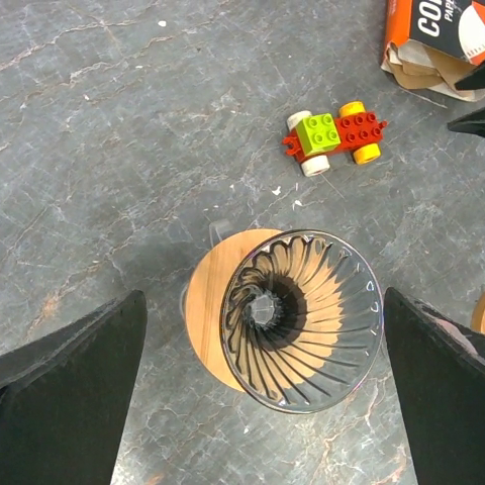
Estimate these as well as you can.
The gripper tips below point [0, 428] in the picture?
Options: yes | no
no
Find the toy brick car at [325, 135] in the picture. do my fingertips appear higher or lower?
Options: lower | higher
lower
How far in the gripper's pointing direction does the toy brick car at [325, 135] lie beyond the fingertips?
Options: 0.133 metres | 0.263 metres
0.263 metres
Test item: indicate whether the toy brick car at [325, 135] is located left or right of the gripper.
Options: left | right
right
